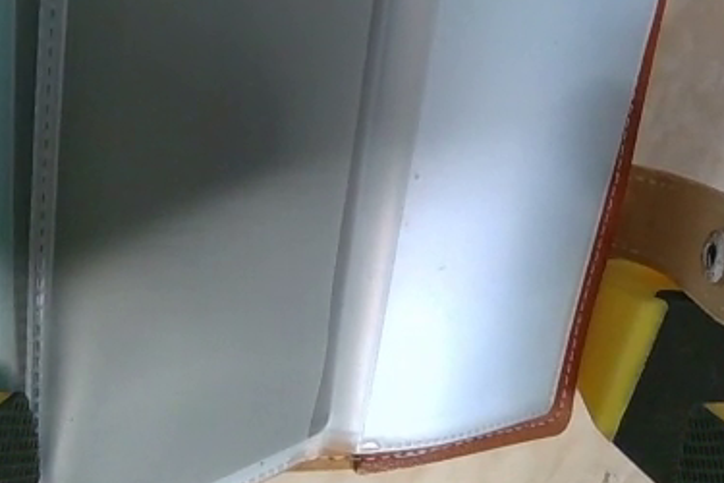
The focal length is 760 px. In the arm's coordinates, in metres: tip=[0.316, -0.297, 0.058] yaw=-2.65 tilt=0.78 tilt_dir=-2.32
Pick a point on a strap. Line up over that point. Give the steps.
Strap: at (682, 228)
Spot straight below the gripper: (230, 355)
Gap right in the picture ≈ 0.094 m
Gap up in the picture ≈ 0.005 m
Picture right, in the arm's axes = (cos(yaw), sin(yaw)) = (cos(-2.65), sin(-2.65)) = (-0.882, -0.472)
Picture up, in the arm's axes = (-sin(yaw), cos(yaw)) = (0.472, -0.882)
Move = gap right × picture right + gap up × picture up = 0.094 × (-0.882, -0.472) + 0.005 × (0.472, -0.882) = (-0.081, -0.049) m
Goal = tip + move = (0.316, -0.297) + (-0.081, -0.049) = (0.235, -0.346) m
Distance to move = √((-0.081)² + (-0.049)²) = 0.095 m
Already lined up (within 0.02 m)? 0.095 ≥ 0.02, so no
